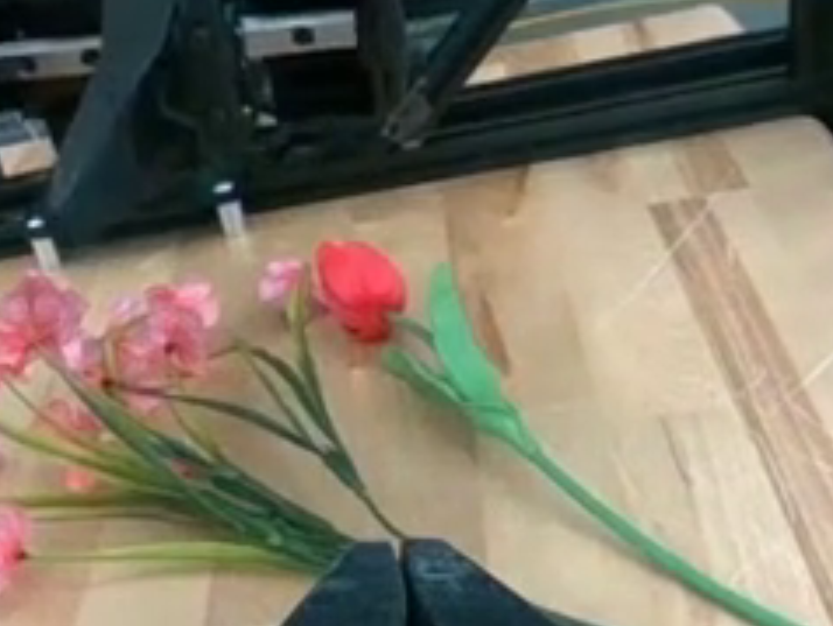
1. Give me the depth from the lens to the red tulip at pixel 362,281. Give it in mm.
Approximately 478 mm.
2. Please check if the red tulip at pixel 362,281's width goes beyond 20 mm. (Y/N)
Y
